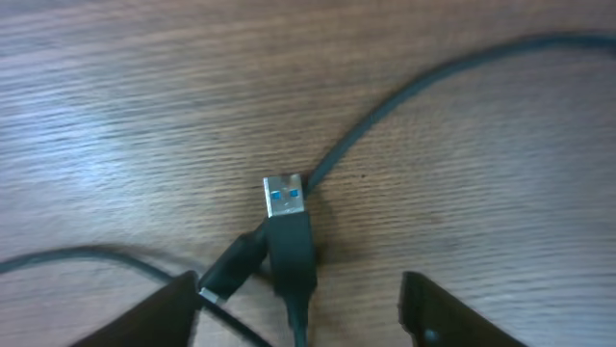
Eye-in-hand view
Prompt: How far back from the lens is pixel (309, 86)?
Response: 11 centimetres

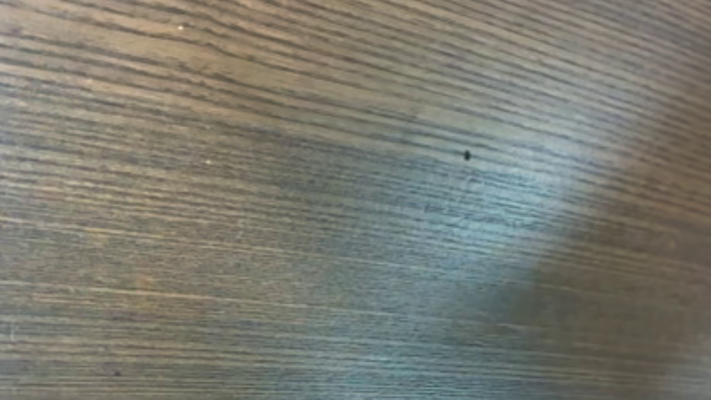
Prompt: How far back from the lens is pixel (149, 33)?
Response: 13 centimetres

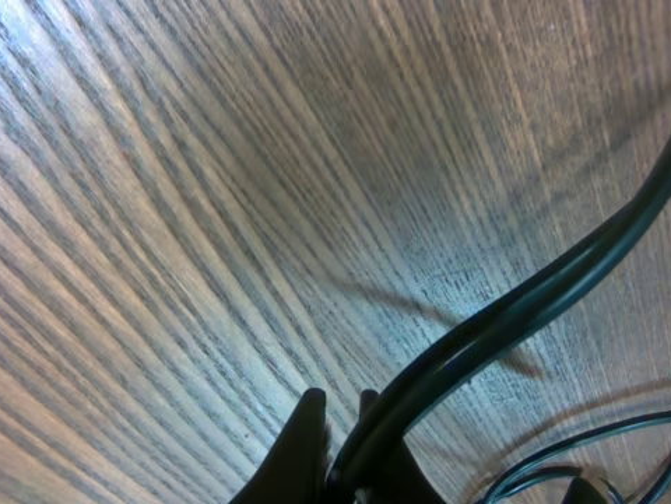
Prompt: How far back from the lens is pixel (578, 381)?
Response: 14 centimetres

